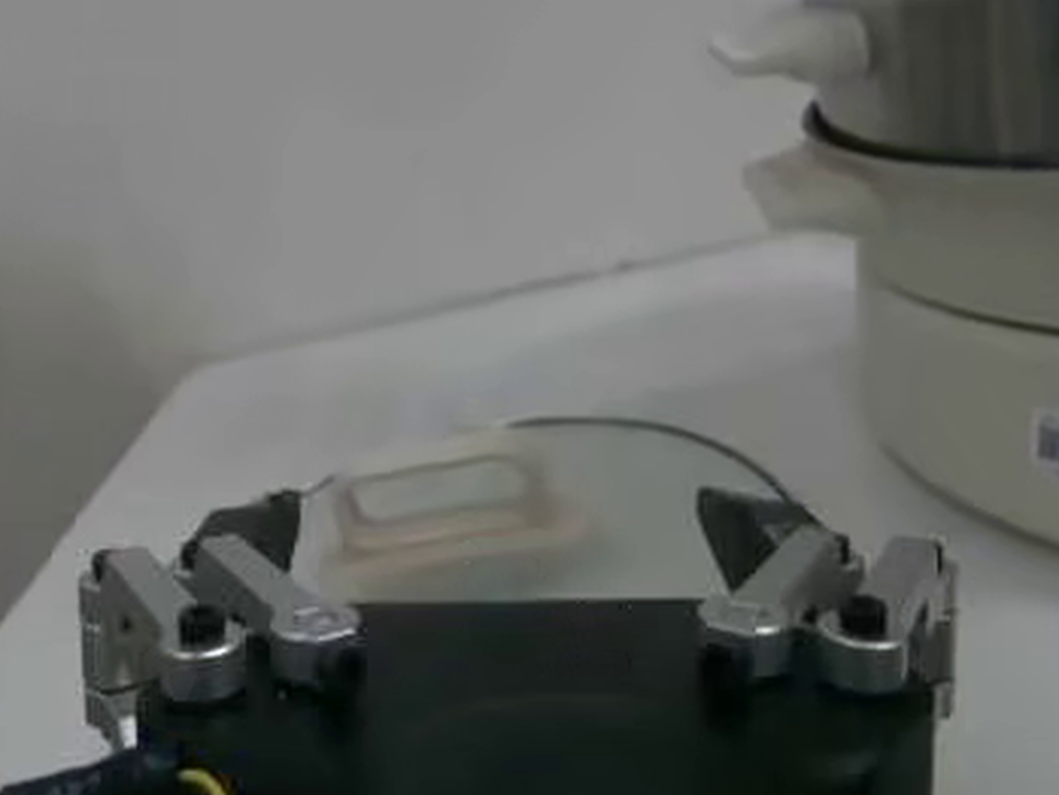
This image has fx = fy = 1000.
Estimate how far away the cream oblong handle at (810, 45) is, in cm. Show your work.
Actual size ~ 6.1 cm
Edge pixels: (711, 45), (869, 45)
Size in pixels = 869 - 711 = 158 px
Depth = focal length * actual size / size in pixels = 1000 * 6.1 / 158 = 38.6 cm
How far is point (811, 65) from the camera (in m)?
0.359
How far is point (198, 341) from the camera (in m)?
0.801
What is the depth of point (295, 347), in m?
0.781
